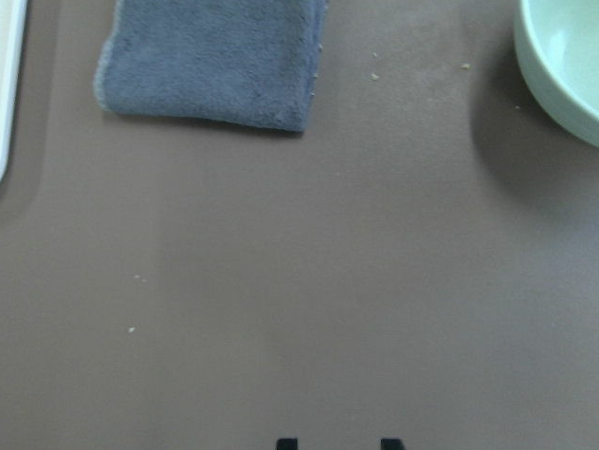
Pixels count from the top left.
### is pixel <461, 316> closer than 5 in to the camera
No.

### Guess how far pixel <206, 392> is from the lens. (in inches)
About 9.2 in.

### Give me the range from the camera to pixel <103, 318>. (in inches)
About 9.7 in.

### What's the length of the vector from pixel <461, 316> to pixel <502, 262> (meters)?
About 0.035 m.

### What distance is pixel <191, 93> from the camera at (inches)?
About 9.7 in.

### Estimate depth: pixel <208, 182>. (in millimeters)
About 251 mm.

